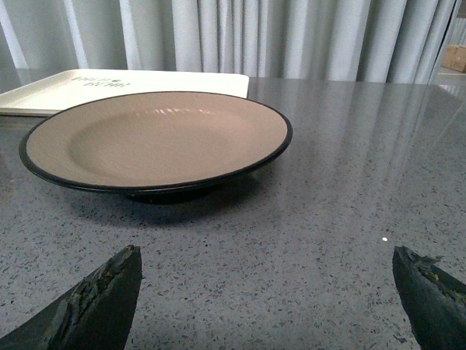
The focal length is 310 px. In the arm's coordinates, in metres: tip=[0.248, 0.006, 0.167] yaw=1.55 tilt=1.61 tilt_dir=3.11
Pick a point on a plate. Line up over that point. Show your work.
Plate: at (158, 138)
Going straight down, the gripper lands: below the image
Gap right in the image ~ -0.089 m
Gap up in the image ~ 0.231 m
Image right, in the arm's axes = (cos(yaw), sin(yaw)) = (cos(1.55), sin(1.55)) = (0.021, 1.000)
Image up, in the arm's axes = (-sin(yaw), cos(yaw)) = (-1.000, 0.021)
Move = gap right * image right + gap up * image up = -0.089 * (0.021, 1.000) + 0.231 * (-1.000, 0.021) = (-0.233, -0.084) m
Target = tip + move = (0.248, 0.006) + (-0.233, -0.084) = (0.015, -0.078) m
Distance to move = sqrt((-0.233)**2 + (-0.084)**2) = 0.248 m
Lined up to begin with (within 0.02 m)? 0.248 >= 0.02, so no
